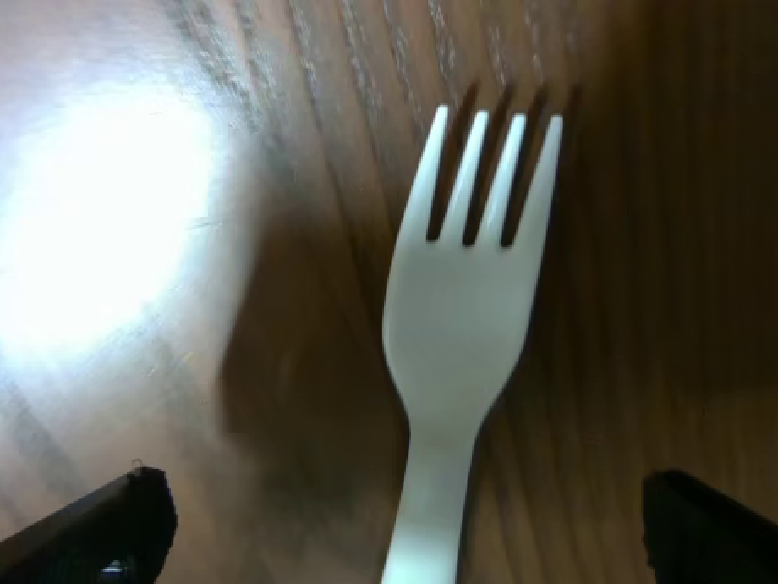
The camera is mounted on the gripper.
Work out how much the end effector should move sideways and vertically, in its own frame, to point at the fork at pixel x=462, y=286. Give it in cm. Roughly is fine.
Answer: Shift 1 centimetre right and 3 centimetres up.
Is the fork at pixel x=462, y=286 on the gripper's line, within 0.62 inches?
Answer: no
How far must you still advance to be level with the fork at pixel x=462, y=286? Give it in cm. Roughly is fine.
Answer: 2 centimetres ahead.
